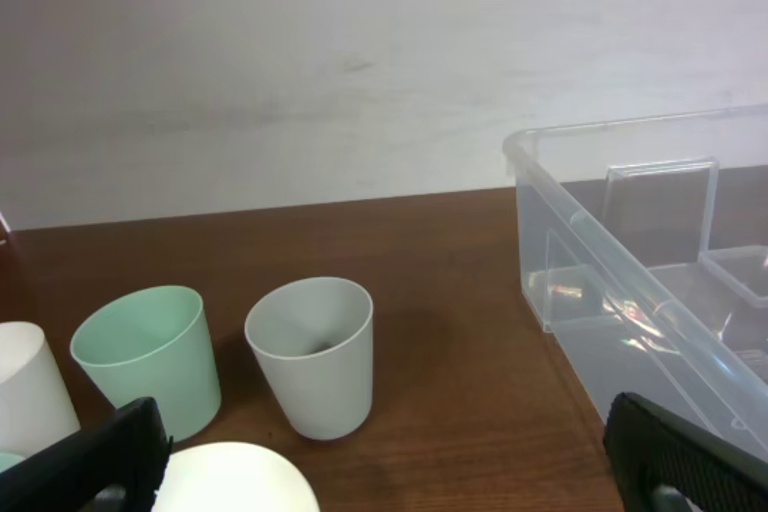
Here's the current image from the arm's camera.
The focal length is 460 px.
Q1. As a diptych made by cutting this image in two, which panel omits the part of the container at [681, 248], right or left?
A1. left

Q2. In image pixels, stepping by dx = x of the white cup at [2, 400] minus x of the pale grey-white cup at [309, 322] moves you which way, right or left?
A2. left

